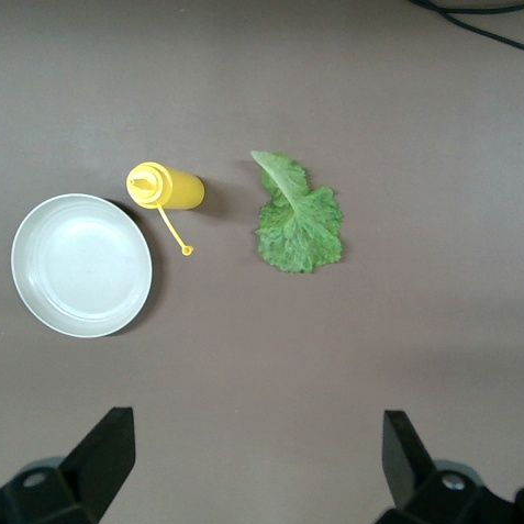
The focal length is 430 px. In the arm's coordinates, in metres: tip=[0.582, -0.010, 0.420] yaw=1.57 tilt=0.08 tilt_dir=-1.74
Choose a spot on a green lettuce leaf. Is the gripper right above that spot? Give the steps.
Green lettuce leaf: pixel (301, 219)
Going straight down, the gripper lands at: (303, 277)
Error right in the picture ≈ -0.001 m
Error up in the picture ≈ 0.079 m
Picture right, in the arm's axes = (cos(yaw), sin(yaw)) = (cos(1.57), sin(1.57)) = (0.001, 1.000)
Picture up, in the arm's axes = (-sin(yaw), cos(yaw)) = (-1.000, 0.001)
Move = error right × picture right + error up × picture up = -0.001 × (0.001, 1.000) + 0.079 × (-1.000, 0.001) = (-0.079, -0.001) m
Goal = tip + move = (0.582, -0.010) + (-0.079, -0.001) = (0.503, -0.011) m
Distance to move = √((-0.079)² + (-0.001)²) = 0.079 m
Lined up (within 0.02 m)? 0.079 ≥ 0.02, so no
